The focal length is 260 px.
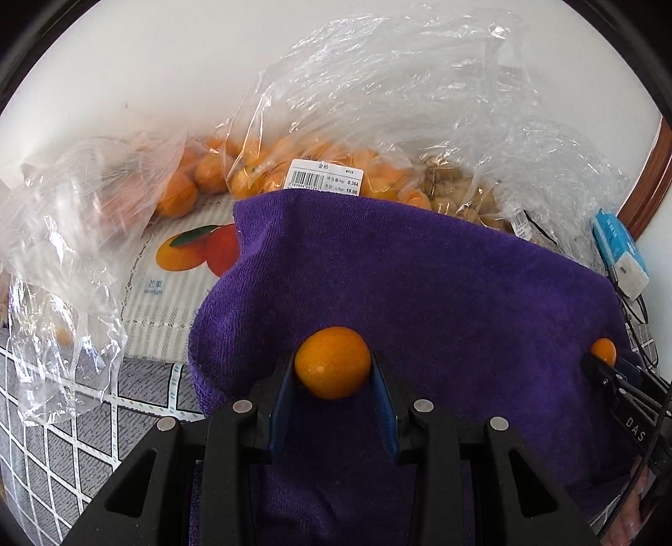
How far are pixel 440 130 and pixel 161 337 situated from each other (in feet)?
0.899

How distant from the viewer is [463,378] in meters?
0.127

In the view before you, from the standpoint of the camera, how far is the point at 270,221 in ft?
0.449

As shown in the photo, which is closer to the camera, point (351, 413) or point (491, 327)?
point (351, 413)

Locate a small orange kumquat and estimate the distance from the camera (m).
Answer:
(332, 362), 0.101 m

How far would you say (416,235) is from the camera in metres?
0.154

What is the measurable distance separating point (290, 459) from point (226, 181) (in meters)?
0.199

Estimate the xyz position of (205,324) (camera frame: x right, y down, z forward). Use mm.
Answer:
(-54, 14, 101)

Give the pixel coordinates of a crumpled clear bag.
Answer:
[72,235]

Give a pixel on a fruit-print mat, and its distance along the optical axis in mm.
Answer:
[177,269], 159 mm

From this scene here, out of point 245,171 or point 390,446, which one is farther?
point 245,171

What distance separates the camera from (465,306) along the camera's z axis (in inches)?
6.03

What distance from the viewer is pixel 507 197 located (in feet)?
0.564

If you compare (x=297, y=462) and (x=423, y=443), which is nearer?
(x=423, y=443)

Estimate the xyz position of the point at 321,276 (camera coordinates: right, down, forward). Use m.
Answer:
(-0.006, -0.009, 0.147)

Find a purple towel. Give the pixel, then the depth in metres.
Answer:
[420, 286], 0.157 metres

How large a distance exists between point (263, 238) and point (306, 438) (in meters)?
0.101

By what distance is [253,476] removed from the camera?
0.091 m

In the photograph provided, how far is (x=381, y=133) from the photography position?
185 millimetres

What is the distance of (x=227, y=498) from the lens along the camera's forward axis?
4.0 cm
